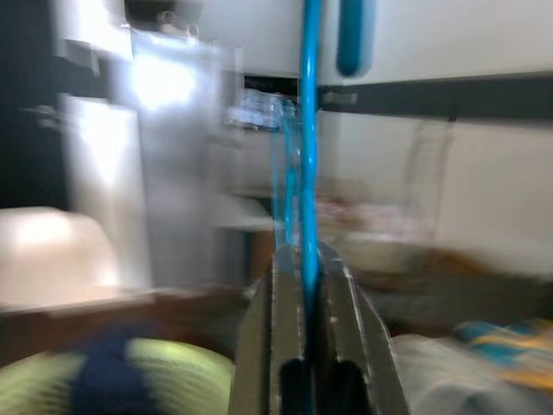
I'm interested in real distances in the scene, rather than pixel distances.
Tell me how far it is between point (308, 223) and point (336, 318).
Answer:
about 3 cm
Checking: how far is point (175, 392) from my camera right now?
Answer:
about 43 cm
How far away from the viewer does point (316, 298) sit?
Answer:
about 8 cm
depth from camera for point (308, 223)
Answer:
about 9 cm
Camera-to-point (313, 298) range?
Answer:
about 8 cm
If you stretched a string from point (175, 392) straight to point (364, 351), how long would it be?
Answer:
about 44 cm
How far off is point (364, 351) from whoever took this picture?
Answer:
about 7 cm
Could you check if point (336, 318) is closer to the camera than 10 cm?
Answer:
yes
